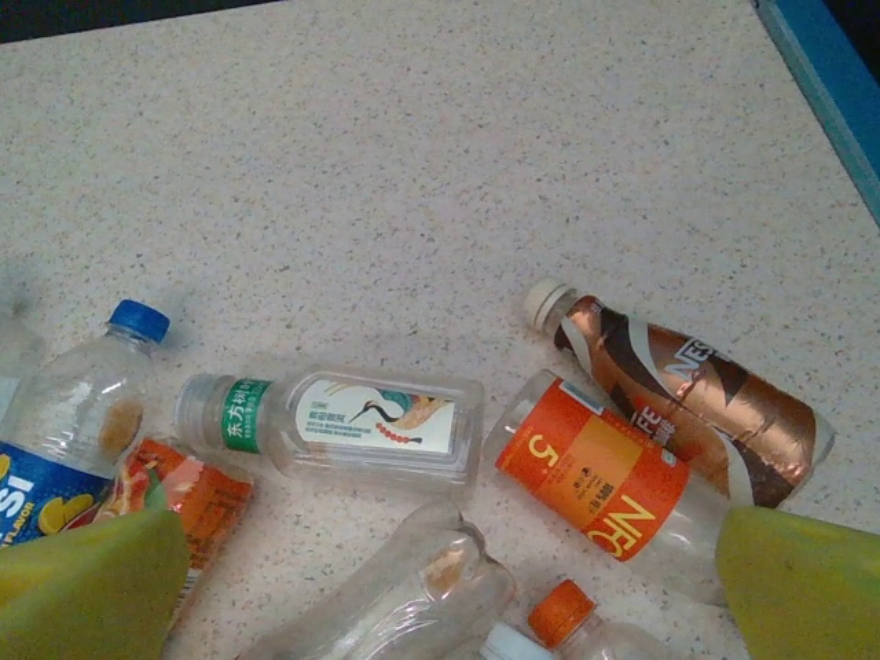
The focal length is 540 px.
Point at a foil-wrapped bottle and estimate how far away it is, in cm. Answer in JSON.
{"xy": [688, 392], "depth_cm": 25.8}
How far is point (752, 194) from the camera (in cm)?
36.7
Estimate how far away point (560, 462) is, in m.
0.249
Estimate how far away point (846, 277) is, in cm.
33.8
